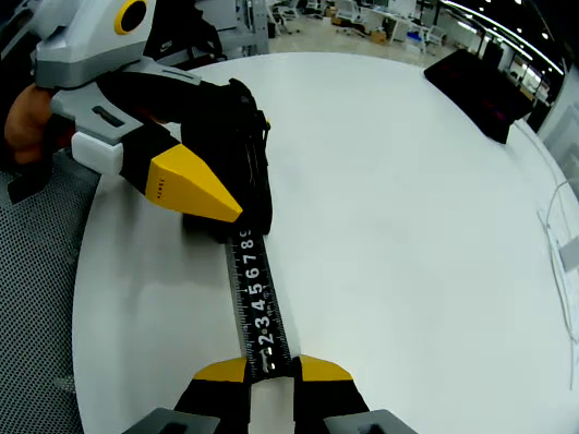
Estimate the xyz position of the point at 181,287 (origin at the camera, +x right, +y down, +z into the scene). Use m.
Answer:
(-0.072, 0.046, 0.137)

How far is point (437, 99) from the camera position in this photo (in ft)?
0.973

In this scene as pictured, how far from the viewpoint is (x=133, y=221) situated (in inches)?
6.48

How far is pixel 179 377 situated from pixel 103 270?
108 mm

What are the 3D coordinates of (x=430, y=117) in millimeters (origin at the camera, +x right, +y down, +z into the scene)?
(196, -143, 257)

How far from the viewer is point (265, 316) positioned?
0.108m

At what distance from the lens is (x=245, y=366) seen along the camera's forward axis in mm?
83

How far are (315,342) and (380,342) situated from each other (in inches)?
1.64

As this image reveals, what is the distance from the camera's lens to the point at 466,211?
177 mm

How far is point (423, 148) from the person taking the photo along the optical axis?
0.711ft

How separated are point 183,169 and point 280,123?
0.487 ft

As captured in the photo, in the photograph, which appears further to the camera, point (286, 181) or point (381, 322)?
point (286, 181)

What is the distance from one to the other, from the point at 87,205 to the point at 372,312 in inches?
11.53

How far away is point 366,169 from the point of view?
0.193m

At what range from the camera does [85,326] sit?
0.371 ft

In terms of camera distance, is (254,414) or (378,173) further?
(378,173)

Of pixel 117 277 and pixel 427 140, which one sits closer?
pixel 117 277

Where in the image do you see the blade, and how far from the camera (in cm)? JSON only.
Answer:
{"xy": [254, 292], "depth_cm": 11.3}
